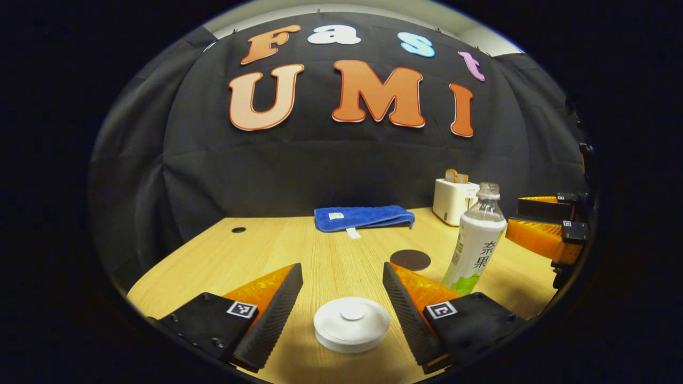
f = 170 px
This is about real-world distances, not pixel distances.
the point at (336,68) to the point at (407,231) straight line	707 mm.
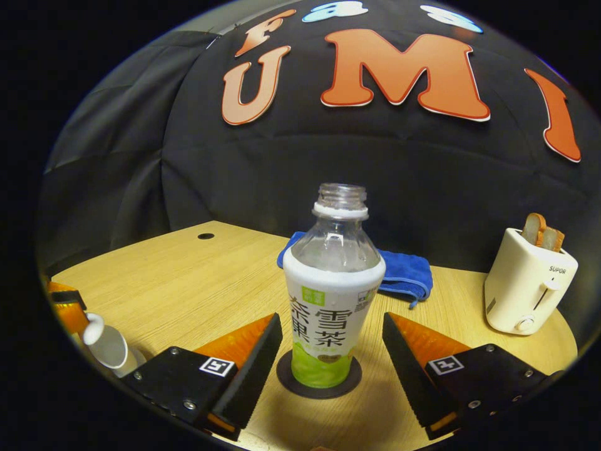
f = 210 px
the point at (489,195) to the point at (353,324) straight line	391 mm.
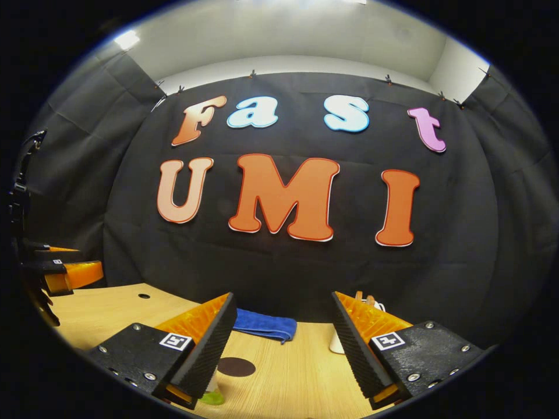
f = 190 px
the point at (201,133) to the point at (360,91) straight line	816 mm.
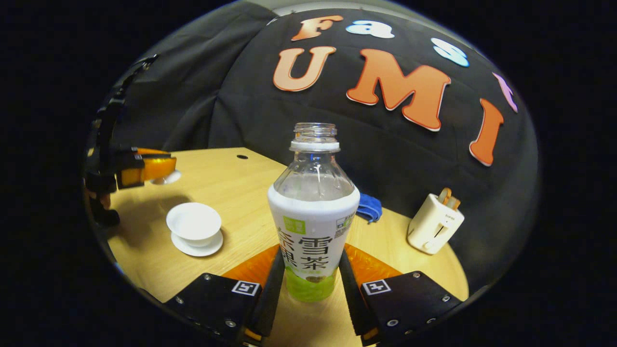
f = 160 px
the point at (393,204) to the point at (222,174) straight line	650 mm.
